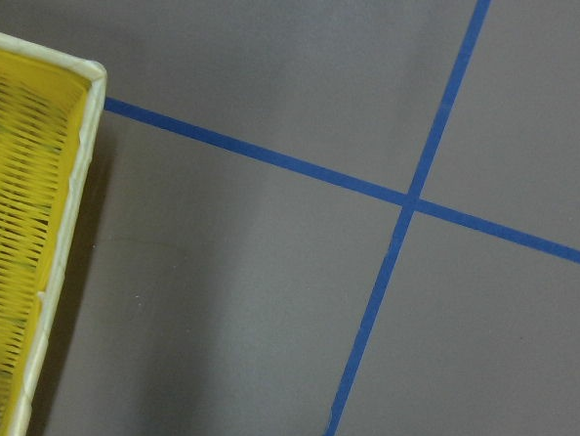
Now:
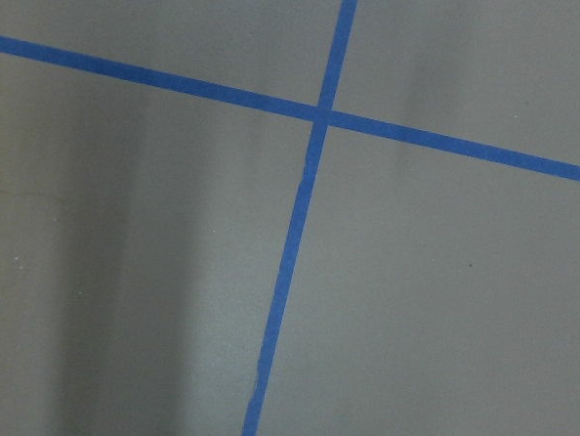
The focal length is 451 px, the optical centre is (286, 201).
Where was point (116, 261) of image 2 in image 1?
[222, 308]
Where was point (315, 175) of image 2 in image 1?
[398, 250]
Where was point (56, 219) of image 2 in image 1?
[176, 268]
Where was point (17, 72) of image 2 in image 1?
[161, 143]
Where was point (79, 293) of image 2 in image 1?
[187, 333]
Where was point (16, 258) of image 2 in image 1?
[137, 298]
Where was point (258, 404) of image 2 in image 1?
out of view
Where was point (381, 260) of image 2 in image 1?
[444, 326]
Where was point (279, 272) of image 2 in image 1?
[358, 329]
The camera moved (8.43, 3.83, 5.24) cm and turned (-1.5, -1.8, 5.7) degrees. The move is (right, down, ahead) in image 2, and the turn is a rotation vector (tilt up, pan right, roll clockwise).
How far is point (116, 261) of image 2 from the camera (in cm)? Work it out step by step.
In image 1: (222, 308)
Lens distortion: small
Corrected for the turn = (222, 308) rotated by (1.5, 1.8, -5.7) degrees = (247, 300)
Parallax in x = 247 - 116 = 131 px
Pixels from centre = 247 - 286 = -39 px
Depth = (focal length * move right - pixels from centre * move ahead) / parallax = (451 * 8.43 - (-39) * 5.24) / 131 = (3801.93 - (-204.36)) / 131 = 4006.29 / 131 = 30.6 cm
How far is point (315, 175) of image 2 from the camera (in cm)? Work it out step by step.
In image 1: (398, 250)
Lens distortion: small
Corrected for the turn = (398, 250) rotated by (1.5, 1.8, -5.7) degrees = (417, 226)
Parallax in x = 417 - 315 = 102 px
Pixels from centre = 417 - 286 = 131 px
Depth = (focal length * move right - pixels from centre * move ahead) / parallax = (451 * 8.43 - 131 * 5.24) / 102 = (3801.93 - 686.44) / 102 = 3115.49 / 102 = 30.5 cm
